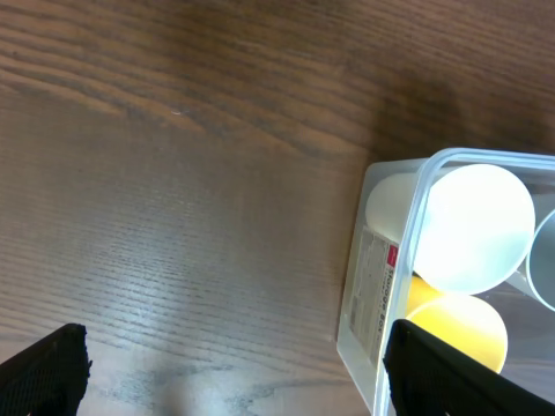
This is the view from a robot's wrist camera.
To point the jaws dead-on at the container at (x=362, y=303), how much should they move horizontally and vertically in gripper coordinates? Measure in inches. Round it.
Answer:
4 inches to the right and 4 inches down
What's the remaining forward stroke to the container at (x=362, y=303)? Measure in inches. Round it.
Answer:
5 inches
